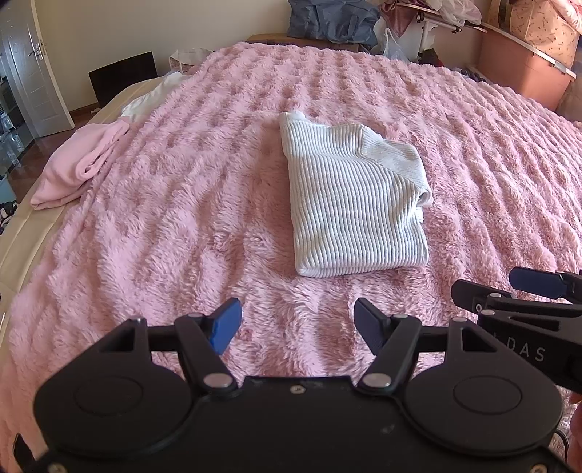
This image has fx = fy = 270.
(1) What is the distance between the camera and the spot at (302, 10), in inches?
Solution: 44.6in.
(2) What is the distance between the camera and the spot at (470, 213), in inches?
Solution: 15.1in.
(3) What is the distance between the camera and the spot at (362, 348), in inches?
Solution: 10.7in.
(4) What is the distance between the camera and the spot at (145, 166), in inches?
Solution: 17.1in.
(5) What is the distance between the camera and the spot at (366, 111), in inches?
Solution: 20.8in.
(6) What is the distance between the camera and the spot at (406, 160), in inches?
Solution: 15.5in.
